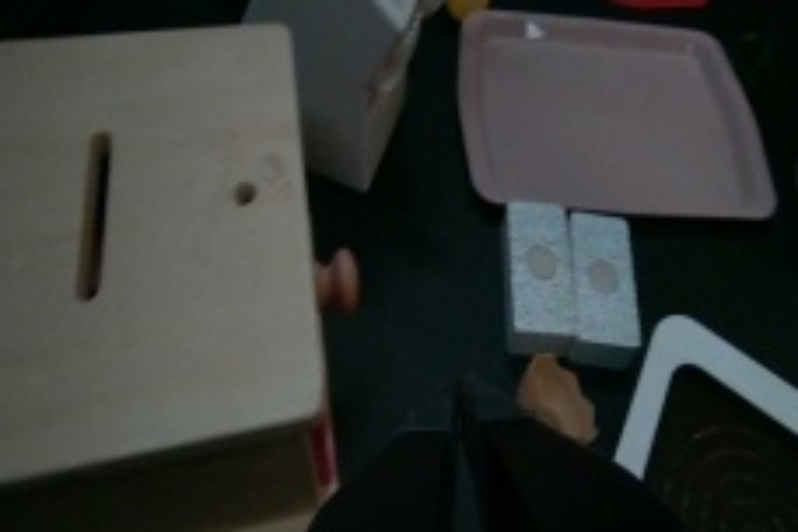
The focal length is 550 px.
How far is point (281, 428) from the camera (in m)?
0.175
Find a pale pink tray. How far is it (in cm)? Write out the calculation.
Location: (572, 110)
Opposite edges: (460, 103), (752, 128)
Apparent size = √((752 − 460)² + (128 − 103)²) = 293 px
Physical size ≈ 22.0 cm
Distance = focal length × physical size / apparent size = 550 × 22.0 / 293 = 41.3 cm
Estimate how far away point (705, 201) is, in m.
0.380
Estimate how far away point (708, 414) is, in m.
0.286
